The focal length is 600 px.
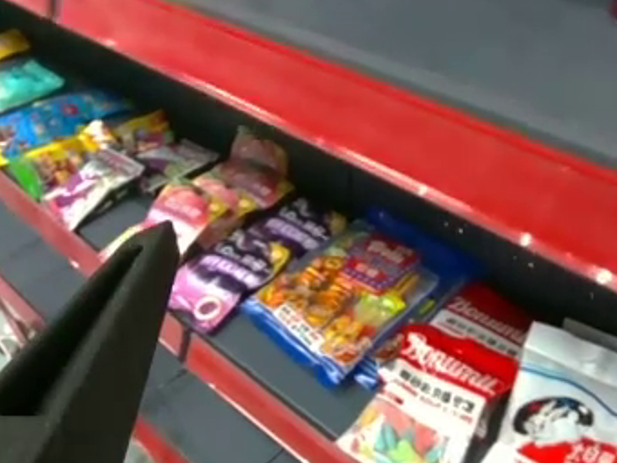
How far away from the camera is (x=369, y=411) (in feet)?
1.99

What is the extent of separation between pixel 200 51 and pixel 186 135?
76.5 centimetres

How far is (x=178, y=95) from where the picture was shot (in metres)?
1.07

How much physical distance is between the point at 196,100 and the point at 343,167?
0.33m

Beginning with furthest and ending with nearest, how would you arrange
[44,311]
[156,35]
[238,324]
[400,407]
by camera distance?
1. [44,311]
2. [238,324]
3. [400,407]
4. [156,35]

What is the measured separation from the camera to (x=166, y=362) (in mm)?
1173

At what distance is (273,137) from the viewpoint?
945 millimetres

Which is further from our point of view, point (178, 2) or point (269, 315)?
point (269, 315)

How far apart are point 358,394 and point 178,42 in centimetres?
40.9

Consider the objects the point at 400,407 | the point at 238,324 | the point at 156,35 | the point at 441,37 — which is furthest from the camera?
the point at 238,324

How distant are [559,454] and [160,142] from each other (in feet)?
2.65

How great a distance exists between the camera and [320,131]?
317 mm

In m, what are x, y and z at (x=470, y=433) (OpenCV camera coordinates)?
(0.157, 0.195, 0.554)

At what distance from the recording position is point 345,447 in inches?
23.25

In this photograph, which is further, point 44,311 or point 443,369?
point 44,311

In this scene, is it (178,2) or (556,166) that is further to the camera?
(178,2)

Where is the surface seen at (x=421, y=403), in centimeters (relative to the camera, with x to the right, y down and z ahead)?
(11.6, 17.6, 58.7)

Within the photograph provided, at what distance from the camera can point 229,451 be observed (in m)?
1.04

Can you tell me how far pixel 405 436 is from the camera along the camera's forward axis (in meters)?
0.58

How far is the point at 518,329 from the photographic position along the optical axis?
657 mm

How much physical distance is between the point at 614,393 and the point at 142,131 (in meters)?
0.85

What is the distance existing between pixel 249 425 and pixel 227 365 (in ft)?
1.40

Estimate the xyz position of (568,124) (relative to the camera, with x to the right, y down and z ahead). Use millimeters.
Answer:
(109, -44, 244)
